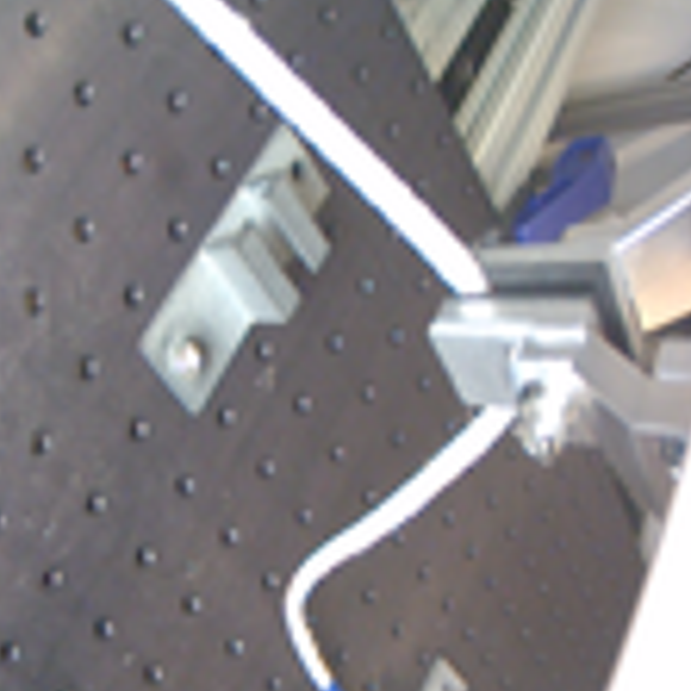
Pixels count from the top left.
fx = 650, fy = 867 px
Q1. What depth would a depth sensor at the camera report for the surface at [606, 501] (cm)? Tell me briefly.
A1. Approximately 42.5 cm.

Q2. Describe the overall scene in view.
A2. A dark board covered in a regular grid of holes has a silvery metal bracket fastened to it. A white cable runs across the view and passes through a metal gripper at the right. Some metal framing and a blue object are visible in the background at the upper right.

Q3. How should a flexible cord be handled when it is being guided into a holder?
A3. Hold it firmly but gently, and move it slowly so it doesn't kink or get pulled too tight.

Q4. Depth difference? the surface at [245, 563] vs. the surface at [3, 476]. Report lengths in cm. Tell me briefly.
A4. Roughly 5.9 cm farther from the camera.

